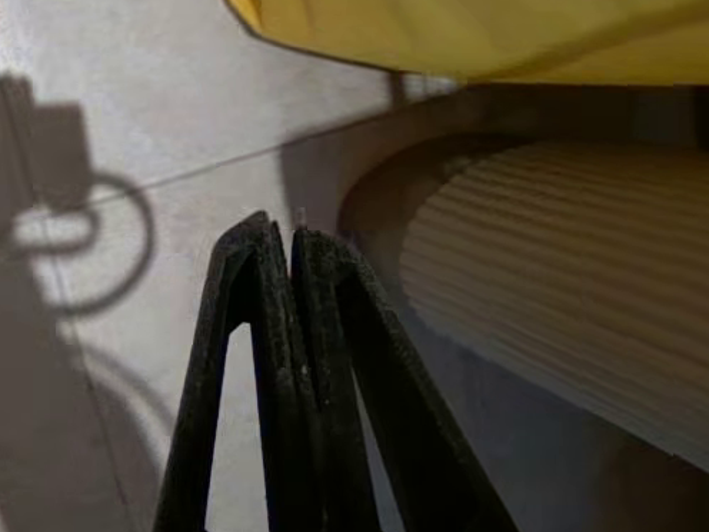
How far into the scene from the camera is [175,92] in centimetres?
61.2

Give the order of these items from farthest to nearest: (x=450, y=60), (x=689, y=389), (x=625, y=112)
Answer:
(x=625, y=112) → (x=450, y=60) → (x=689, y=389)

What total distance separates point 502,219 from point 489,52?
10.4 cm

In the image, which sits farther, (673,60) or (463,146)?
(463,146)

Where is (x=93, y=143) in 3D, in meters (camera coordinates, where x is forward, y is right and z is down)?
(0.602, -0.173, -0.082)

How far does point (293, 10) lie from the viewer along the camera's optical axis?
571 mm

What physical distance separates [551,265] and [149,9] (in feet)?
0.98

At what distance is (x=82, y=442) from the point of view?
0.65 meters

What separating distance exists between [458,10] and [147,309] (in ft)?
1.01

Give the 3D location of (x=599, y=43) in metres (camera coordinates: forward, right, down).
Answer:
(0.461, 0.114, -0.105)

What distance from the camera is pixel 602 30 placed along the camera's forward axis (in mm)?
449

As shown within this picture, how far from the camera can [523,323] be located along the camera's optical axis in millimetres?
535

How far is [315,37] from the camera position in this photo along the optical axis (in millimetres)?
576

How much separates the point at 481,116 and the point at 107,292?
0.32 metres

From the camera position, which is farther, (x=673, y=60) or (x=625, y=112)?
(x=625, y=112)

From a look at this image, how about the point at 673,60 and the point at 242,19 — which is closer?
the point at 673,60

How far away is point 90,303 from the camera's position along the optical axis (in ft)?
2.08

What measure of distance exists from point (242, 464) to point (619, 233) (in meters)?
0.34

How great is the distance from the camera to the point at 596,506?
0.90 m

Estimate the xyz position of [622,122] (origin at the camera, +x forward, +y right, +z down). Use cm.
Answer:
(80.8, 21.8, -11.9)

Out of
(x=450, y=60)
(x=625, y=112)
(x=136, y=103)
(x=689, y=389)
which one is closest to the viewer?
(x=689, y=389)

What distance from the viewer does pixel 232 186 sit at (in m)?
0.67

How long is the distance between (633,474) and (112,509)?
1.640 feet
